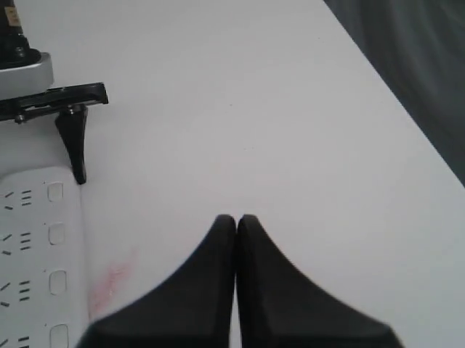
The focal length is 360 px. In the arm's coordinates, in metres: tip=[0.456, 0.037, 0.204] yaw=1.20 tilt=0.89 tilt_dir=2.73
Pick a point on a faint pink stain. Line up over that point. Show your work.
Faint pink stain: pixel (117, 275)
Spot straight below the gripper: (210, 327)
Offset right in the picture ≈ -0.086 m
Offset up in the picture ≈ 0.042 m
Picture right, in the arm's axes = (cos(yaw), sin(yaw)) = (cos(1.20), sin(1.20)) = (0.362, 0.932)
Picture up, in the arm's axes = (-sin(yaw), cos(yaw)) = (-0.932, 0.362)
Move = offset right * picture right + offset up * picture up = -0.086 * (0.362, 0.932) + 0.042 * (-0.932, 0.362) = (-0.070, -0.065) m
Goal = tip + move = (0.456, 0.037) + (-0.070, -0.065) = (0.386, -0.028) m
Distance to move = sqrt((-0.070)^2 + (-0.065)^2) = 0.096 m
Lined up before the move (within 0.02 m)? 0.096 >= 0.02, so no
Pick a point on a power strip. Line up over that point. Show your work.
Power strip: pixel (44, 312)
Spot straight below the gripper: (210, 327)
Offset right in the picture ≈ -0.129 m
Offset up in the picture ≈ 0.006 m
Picture right, in the arm's axes = (cos(yaw), sin(yaw)) = (cos(1.20), sin(1.20)) = (0.362, 0.932)
Picture up, in the arm's axes = (-sin(yaw), cos(yaw)) = (-0.932, 0.362)
Move = offset right * picture right + offset up * picture up = -0.129 * (0.362, 0.932) + 0.006 * (-0.932, 0.362) = (-0.052, -0.118) m
Goal = tip + move = (0.456, 0.037) + (-0.052, -0.118) = (0.404, -0.081) m
Distance to move = sqrt((-0.052)^2 + (-0.118)^2) = 0.129 m
Lined up before the move (within 0.02 m)? 0.129 >= 0.02, so no
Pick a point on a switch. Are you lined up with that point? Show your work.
Switch: pixel (59, 275)
Spot straight below the gripper: (210, 327)
Offset right in the picture ≈ -0.126 m
Offset up in the picture ≈ 0.034 m
Picture right, in the arm's axes = (cos(yaw), sin(yaw)) = (cos(1.20), sin(1.20)) = (0.362, 0.932)
Picture up, in the arm's axes = (-sin(yaw), cos(yaw)) = (-0.932, 0.362)
Move = offset right * picture right + offset up * picture up = -0.126 * (0.362, 0.932) + 0.034 * (-0.932, 0.362) = (-0.077, -0.105) m
Goal = tip + move = (0.456, 0.037) + (-0.077, -0.105) = (0.379, -0.068) m
Distance to move = sqrt((-0.077)^2 + (-0.105)^2) = 0.130 m
Lined up (within 0.02 m)? 0.130 >= 0.02, so no
